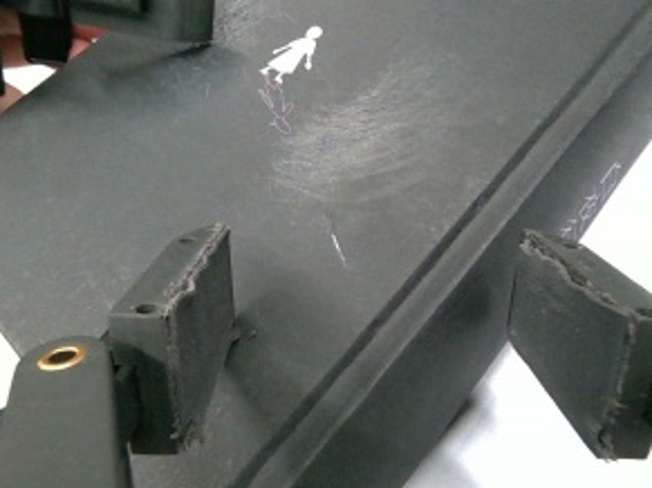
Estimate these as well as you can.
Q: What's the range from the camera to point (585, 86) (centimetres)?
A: Approximately 11.5 centimetres
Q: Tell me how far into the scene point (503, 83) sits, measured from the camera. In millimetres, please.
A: Approximately 121 millimetres
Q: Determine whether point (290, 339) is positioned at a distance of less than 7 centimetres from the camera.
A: Nope
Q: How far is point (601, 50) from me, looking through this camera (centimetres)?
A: Approximately 12.1 centimetres
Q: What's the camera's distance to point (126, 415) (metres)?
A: Approximately 0.066 metres
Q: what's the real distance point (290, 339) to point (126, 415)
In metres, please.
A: Approximately 0.035 metres
